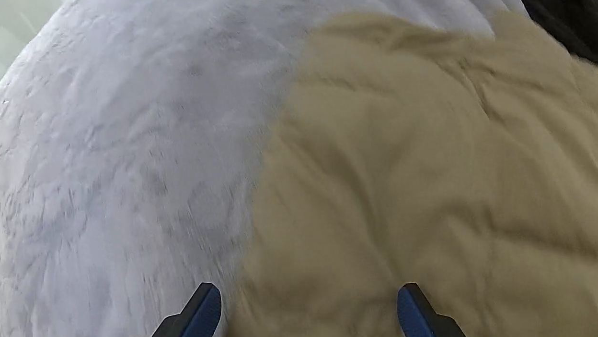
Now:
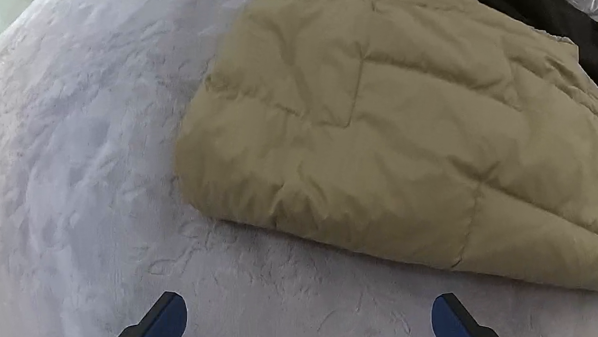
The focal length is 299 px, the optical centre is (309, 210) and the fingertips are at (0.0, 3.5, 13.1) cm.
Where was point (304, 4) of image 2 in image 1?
[386, 104]
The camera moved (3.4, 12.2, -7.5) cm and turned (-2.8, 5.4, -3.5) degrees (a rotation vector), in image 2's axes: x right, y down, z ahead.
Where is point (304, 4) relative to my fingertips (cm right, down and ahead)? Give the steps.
Same point in image 1: (386, 104)
Lens distortion: too large to triangulate
Depth by eye ≈ 22.8 cm
Right of the camera ≈ -0.5 cm
Down from the camera ≈ -19.1 cm
From the fingertips = (right, down, depth) - fingertips = (-0.5, -19.1, 22.8) - (0.0, 3.5, 13.1) = (-0.5, -22.6, 9.7) cm
Between the fingers? no
